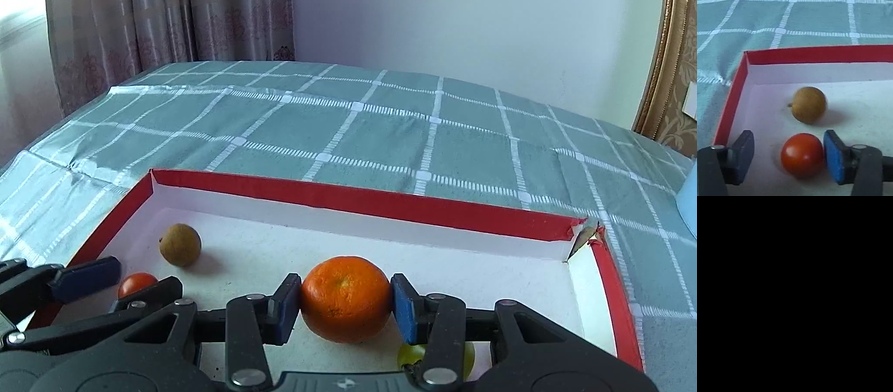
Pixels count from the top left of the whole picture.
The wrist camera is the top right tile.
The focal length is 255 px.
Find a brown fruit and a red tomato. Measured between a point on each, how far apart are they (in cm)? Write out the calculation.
Brown fruit: at (809, 104), depth ≈ 17.7 cm
Red tomato: at (802, 155), depth ≈ 14.3 cm
Gap in the image plane ≈ 2.7 cm
Depth gap = 17.7 - 14.3 = 3.4 cm
Straight-line distance = sqrt(gap in the image plane^2 + depth gap^2) = sqrt(2.7^2 + 3.4^2) = 4.3 cm
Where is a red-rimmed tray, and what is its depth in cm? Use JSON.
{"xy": [865, 55], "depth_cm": 21.5}
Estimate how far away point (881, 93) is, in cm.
20.8
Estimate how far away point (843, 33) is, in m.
0.304
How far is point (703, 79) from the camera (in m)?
0.240
